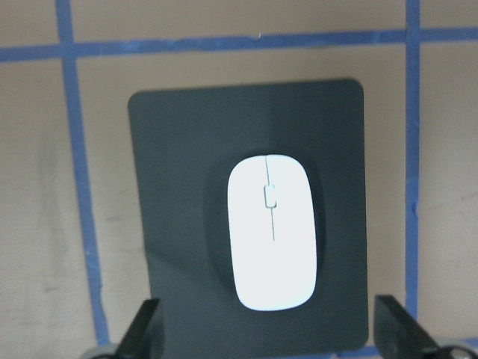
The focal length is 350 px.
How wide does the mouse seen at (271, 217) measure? 5.8 centimeters
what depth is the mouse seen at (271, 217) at 23.2 centimeters
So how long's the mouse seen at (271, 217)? 10.9 centimeters
